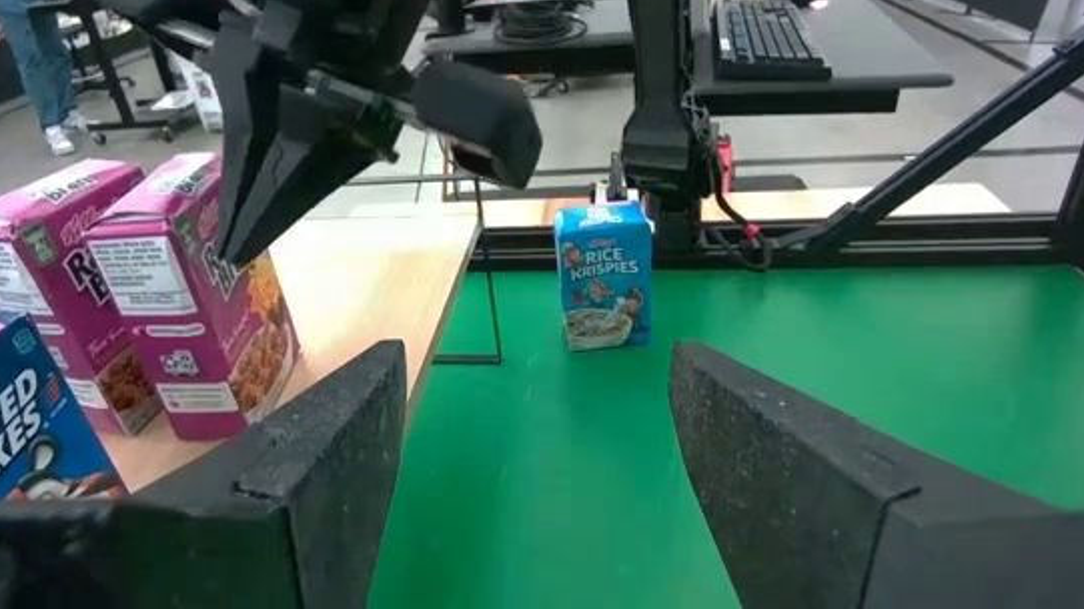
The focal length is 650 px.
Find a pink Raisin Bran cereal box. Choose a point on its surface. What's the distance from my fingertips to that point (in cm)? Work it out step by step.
Where the fingertips would meet: at (540, 367), depth ~ 11.0 cm
Pink Raisin Bran cereal box: at (205, 309), depth ~ 27.9 cm
Ahead = object depth - fingertip depth = 27.9 - 11.0 = 16.9 cm
Right of the fingertips ~ -12.9 cm
Down from the fingertips ~ 0.5 cm
Straight-line distance = sqrt(ahead**2 + right**2 + down**2) = sqrt(16.9**2 + (-12.9)**2 + 0.5**2) = 21.3 cm
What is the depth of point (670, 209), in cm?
64.5
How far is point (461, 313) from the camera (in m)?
0.637
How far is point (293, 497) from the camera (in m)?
0.060
